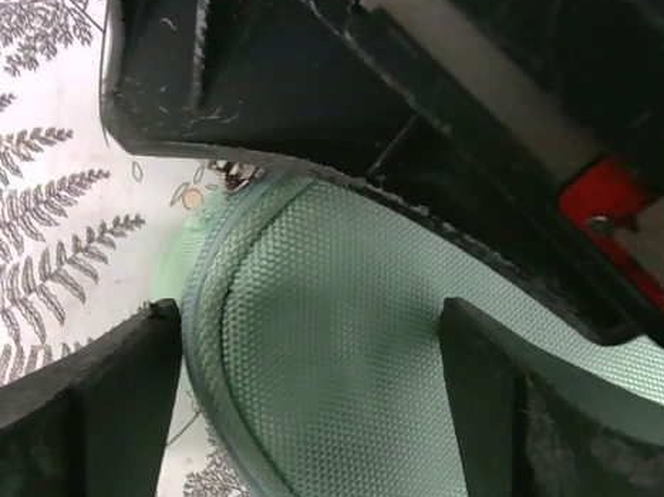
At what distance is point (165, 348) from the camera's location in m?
0.13

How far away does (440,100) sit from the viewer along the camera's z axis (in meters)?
0.06

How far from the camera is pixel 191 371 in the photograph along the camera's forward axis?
13.0 cm

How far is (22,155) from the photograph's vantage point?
197 millimetres

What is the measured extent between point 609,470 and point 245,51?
82 millimetres

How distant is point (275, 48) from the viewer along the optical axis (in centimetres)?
10.0

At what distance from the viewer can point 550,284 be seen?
0.246 feet

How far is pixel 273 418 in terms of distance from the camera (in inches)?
5.25

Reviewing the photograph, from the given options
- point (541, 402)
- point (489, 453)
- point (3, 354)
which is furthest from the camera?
point (3, 354)

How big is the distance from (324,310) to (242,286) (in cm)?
2.0

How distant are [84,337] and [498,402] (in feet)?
0.49

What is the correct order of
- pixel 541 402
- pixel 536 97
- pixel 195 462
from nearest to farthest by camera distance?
pixel 536 97 < pixel 541 402 < pixel 195 462

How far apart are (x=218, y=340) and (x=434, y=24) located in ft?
0.28

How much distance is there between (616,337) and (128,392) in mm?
78

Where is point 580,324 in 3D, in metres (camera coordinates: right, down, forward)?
(0.030, 0.009, 0.075)

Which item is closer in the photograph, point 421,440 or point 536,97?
point 536,97

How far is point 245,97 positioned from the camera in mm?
110

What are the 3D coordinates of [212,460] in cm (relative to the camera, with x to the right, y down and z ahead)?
(-4.3, 7.6, 22.0)

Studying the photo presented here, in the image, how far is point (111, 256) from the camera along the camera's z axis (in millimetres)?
208

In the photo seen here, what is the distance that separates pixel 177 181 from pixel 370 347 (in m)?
0.11

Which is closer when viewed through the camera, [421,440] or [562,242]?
[562,242]

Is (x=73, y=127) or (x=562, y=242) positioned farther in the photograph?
(x=73, y=127)

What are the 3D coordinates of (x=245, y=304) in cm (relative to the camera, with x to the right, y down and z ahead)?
(-1.8, 1.2, 12.9)
